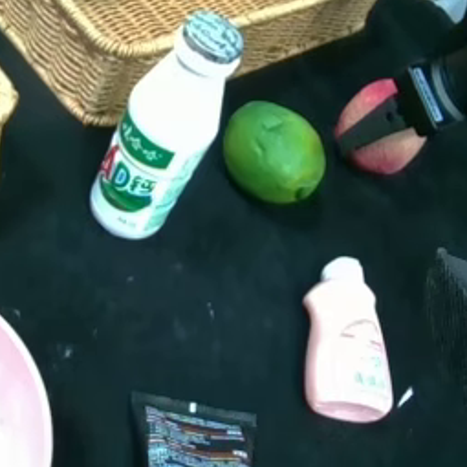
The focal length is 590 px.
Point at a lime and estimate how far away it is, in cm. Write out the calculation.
Location: (273, 151)
Edges: (252, 195), (294, 111)
Size in the image = √((294 − 252)² + (195 − 111)²) = 94 px
True size ≈ 6.4 cm
Depth = focal length × true size ÷ size in the image = 590 × 6.4 ÷ 94 = 40.2 cm
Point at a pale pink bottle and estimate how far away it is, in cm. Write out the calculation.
Location: (347, 369)
Edges: (311, 340), (382, 339)
Size in the image = √((382 − 311)² + (340 − 339)²) = 71 px
True size ≈ 4.6 cm
Depth = focal length × true size ÷ size in the image = 590 × 4.6 ÷ 71 = 38.2 cm
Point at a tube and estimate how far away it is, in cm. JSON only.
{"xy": [196, 438], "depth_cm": 31.8}
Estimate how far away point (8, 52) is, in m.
0.420
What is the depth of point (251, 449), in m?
0.332
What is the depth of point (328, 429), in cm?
36.2
